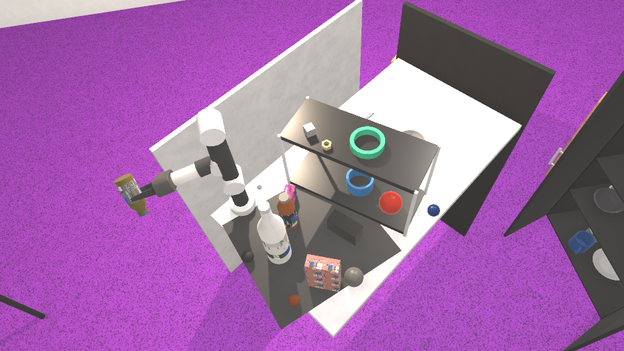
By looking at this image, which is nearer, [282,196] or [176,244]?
[282,196]

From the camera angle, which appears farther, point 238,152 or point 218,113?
point 238,152

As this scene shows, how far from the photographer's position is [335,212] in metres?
1.299

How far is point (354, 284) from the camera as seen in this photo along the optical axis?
1.193 metres

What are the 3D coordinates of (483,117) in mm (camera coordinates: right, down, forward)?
(640, -217, 1549)

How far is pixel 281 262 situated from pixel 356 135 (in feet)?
1.482

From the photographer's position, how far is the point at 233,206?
1370 mm

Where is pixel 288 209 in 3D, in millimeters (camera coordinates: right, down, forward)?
(-70, 103, 1248)

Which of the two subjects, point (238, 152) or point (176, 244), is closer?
point (238, 152)

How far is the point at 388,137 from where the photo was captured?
119.7 centimetres

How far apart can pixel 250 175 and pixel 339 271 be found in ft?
2.781

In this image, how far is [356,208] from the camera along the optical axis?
1356 millimetres

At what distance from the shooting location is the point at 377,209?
4.427ft

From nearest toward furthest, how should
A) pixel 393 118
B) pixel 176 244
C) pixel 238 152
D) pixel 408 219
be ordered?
pixel 408 219
pixel 393 118
pixel 238 152
pixel 176 244

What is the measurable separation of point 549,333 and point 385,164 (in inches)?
58.47

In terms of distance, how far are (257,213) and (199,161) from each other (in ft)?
0.948

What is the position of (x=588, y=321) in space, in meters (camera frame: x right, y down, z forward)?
(1.334, 0.705, 2.009)

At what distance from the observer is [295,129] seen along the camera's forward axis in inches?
48.68

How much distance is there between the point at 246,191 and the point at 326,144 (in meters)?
0.358

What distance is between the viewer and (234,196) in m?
1.315

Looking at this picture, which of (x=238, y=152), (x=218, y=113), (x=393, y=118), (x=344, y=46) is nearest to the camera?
(x=218, y=113)

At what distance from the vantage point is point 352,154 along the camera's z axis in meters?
1.173

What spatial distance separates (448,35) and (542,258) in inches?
54.25
